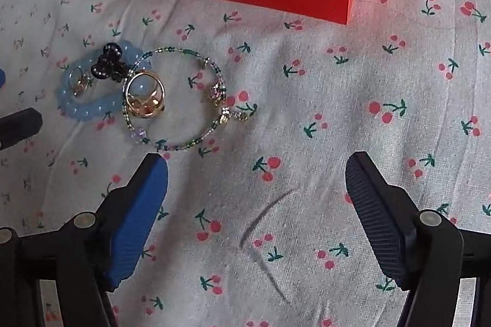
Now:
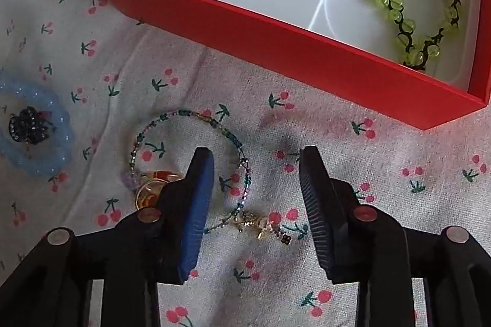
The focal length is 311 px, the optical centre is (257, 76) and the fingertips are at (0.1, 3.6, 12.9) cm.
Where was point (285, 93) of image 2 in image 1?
[235, 12]
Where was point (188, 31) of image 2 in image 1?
out of view
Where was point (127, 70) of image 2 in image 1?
[126, 17]
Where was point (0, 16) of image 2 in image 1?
[24, 5]
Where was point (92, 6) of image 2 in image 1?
out of view
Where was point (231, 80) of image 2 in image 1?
[197, 10]
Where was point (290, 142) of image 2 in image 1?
[237, 39]
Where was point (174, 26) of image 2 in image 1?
out of view
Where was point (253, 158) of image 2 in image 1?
[211, 57]
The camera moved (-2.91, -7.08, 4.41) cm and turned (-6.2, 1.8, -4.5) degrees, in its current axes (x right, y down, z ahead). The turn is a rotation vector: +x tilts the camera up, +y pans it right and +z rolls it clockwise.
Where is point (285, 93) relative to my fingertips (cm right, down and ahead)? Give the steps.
Same point in image 1: (235, 12)
Lens distortion: small
Without the rotation = (235, 12) rotated by (6.2, -1.8, 4.5) degrees = (231, -26)
Shift in y = -26 - 93 = -119 px
Pixels from centre = -26 - 76 = -102 px
Depth = (focal length · move down - pixels from centre · move ahead) / shift = (311 · (-7.08) - (-102) · 4.41) / (-119) = (-2201.88 - (-449.82)) / (-119) = -1752.06 / (-119) = 14.7 cm
Right of the camera = (x - centre x) · depth / focal length = (285 - 257) · 14.7 / 311 = 1.3 cm
Down from the camera = (y - centre y) · depth / focal length = (93 - 76) · 14.7 / 311 = 0.8 cm
Offset = (right, down, depth) - fingertips = (1.3, 0.8, 14.7) - (0.1, 3.6, 12.9) = (1.2, -2.8, 1.8) cm
Would the fingertips close on that exact spot? no
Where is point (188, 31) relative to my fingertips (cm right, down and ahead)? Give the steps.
Same point in image 1: out of view, so can't triangulate
Depth ≈ 14.4 cm
Right of the camera = (x - centre x) · depth / focal length = (188 - 257) · 14.4 / 311 = -3.2 cm
Down from the camera = (y - centre y) · depth / focal length = (31 - 76) · 14.4 / 311 = -2.1 cm
Offset = (right, down, depth) - fingertips = (-3.2, -2.1, 14.4) - (0.1, 3.6, 12.9) = (-3.3, -5.7, 1.5) cm
Would the fingertips close on that exact spot? no
